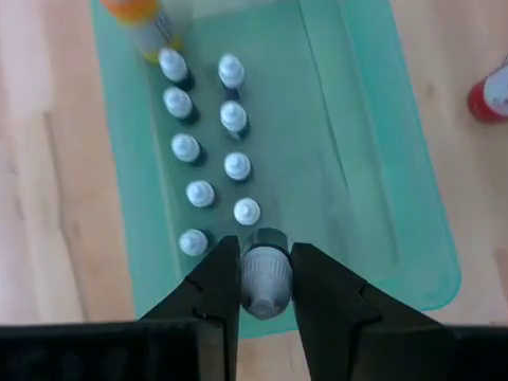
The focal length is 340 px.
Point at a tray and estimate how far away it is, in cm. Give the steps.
Position in the image: (373, 181)
Endpoints: (114, 157), (427, 153)
Apparent size = √((427 − 114)² + (157 − 153)²) = 313 px
True size ≈ 24.5 cm
Distance = focal length × true size / apparent size = 340 × 24.5 / 313 = 26.6 cm
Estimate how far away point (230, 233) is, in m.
0.27
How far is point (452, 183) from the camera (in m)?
0.25
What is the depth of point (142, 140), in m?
0.28
